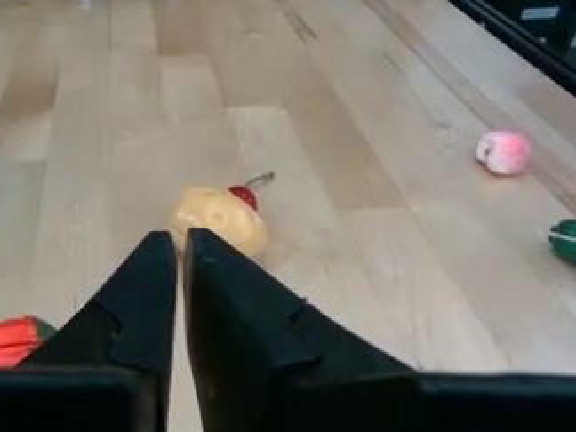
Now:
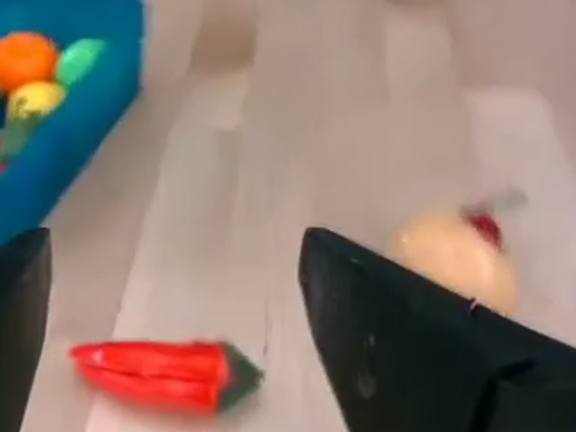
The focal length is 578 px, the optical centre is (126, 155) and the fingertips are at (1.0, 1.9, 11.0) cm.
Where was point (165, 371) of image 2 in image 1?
out of view
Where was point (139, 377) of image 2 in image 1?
out of view
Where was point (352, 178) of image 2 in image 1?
[141, 180]
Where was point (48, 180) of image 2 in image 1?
out of view
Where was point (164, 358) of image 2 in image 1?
out of view
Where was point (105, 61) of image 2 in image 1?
out of view
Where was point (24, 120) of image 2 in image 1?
out of view
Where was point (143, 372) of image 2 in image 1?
out of view
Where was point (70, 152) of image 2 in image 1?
out of view
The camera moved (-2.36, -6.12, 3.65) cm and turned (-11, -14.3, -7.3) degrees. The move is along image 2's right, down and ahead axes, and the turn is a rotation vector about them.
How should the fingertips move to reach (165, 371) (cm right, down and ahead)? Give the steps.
Match in image 1: out of view, so can't triangulate
Depth by eye ≈ 24.2 cm
Right of the camera = (x - centre x) · depth / focal length = (165 - 126) · 24.2 / 578 = 1.6 cm
Down from the camera = (y - centre y) · depth / focal length = (371 - 155) · 24.2 / 578 = 9.0 cm
Offset = (right, down, depth) - fingertips = (1.6, 9.0, 24.2) - (1.0, 1.9, 11.0) = (0.6, 7.1, 13.2) cm
Between the fingers? no
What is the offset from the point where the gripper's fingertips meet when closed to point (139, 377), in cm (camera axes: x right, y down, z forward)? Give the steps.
Match in image 1: out of view, so can't triangulate
Depth by eye ≈ 24.4 cm
Right of the camera = (x - centre x) · depth / focal length = (139 - 126) · 24.4 / 578 = 0.5 cm
Down from the camera = (y - centre y) · depth / focal length = (377 - 155) · 24.4 / 578 = 9.4 cm
Offset = (right, down, depth) - fingertips = (0.5, 9.4, 24.4) - (1.0, 1.9, 11.0) = (-0.5, 7.5, 13.4) cm
Between the fingers? no
